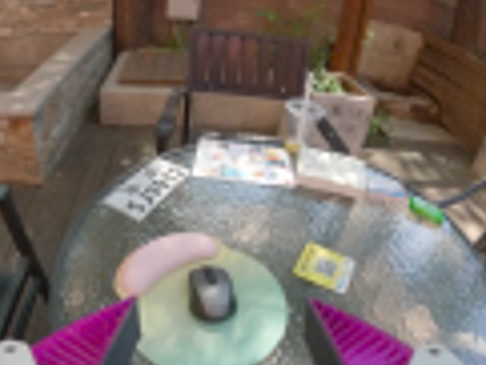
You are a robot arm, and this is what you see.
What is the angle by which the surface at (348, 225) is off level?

0 degrees

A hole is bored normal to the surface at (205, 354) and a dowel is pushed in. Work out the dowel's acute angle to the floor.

89 degrees

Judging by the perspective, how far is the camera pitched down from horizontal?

36 degrees

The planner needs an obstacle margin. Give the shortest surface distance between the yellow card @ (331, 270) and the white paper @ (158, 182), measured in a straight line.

10.2 inches

